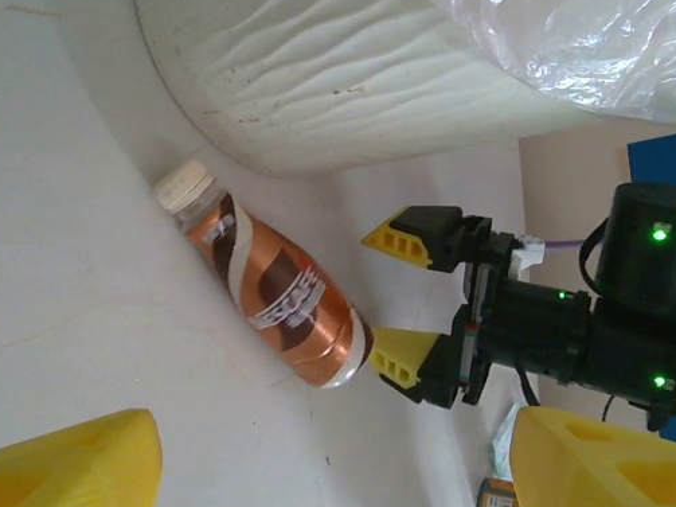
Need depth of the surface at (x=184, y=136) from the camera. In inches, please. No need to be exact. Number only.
13
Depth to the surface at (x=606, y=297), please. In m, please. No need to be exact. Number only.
0.30
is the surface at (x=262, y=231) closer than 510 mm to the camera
yes
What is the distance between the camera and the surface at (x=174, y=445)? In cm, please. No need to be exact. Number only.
30
